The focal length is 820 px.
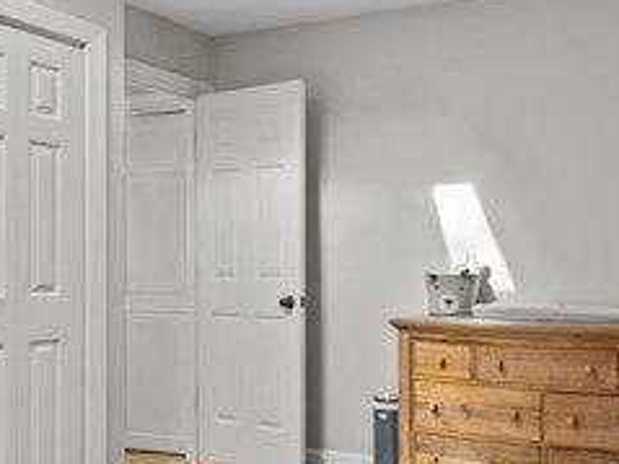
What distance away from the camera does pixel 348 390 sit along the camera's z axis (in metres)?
4.52

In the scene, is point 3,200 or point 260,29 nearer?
point 3,200

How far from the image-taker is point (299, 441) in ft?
14.4

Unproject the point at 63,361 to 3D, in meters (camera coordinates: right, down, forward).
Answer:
(-1.02, 0.56, 3.68)

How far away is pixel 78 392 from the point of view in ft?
12.2

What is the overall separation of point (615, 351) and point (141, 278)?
325 cm

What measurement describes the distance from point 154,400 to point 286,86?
7.10 ft

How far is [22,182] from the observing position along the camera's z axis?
3554 millimetres

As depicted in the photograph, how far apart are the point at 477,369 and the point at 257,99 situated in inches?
80.4

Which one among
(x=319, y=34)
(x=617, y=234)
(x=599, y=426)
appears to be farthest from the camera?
(x=319, y=34)

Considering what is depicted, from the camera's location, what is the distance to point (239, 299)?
186 inches

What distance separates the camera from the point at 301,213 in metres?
4.48

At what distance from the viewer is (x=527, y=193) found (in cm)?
399

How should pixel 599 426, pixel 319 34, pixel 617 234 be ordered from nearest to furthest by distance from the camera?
pixel 599 426, pixel 617 234, pixel 319 34

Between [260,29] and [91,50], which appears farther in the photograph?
[260,29]

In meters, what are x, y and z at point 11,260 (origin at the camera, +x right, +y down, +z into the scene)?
(-1.15, 0.13, 3.50)

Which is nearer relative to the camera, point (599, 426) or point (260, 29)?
point (599, 426)

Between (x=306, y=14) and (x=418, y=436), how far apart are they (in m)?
2.34

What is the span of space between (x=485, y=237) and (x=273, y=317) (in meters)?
1.26

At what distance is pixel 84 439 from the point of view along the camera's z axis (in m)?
3.73

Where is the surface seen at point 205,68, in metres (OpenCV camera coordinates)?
(-0.58, -0.95, 5.11)

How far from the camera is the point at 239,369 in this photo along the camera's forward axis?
4.69 m

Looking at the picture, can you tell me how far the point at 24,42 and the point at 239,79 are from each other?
1.62 metres
